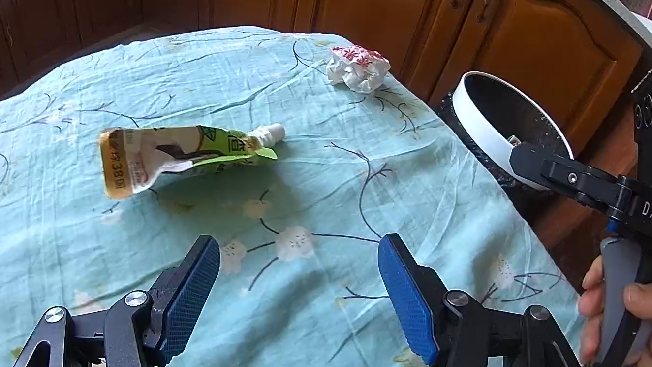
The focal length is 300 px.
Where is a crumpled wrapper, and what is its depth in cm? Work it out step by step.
Pixel: (358, 69)
Edge pixels: (350, 90), (364, 47)
Size in pixels = √((364 - 350)² + (90 - 47)²) = 45 px
Physical size ≈ 4.7 cm
Distance from the camera = focal length × physical size / size in pixels = 300 × 4.7 / 45 = 31.3 cm
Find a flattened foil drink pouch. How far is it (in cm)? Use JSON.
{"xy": [178, 158], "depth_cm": 19.3}
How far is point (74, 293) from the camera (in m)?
0.137
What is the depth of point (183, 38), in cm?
47.5
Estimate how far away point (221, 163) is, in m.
0.205
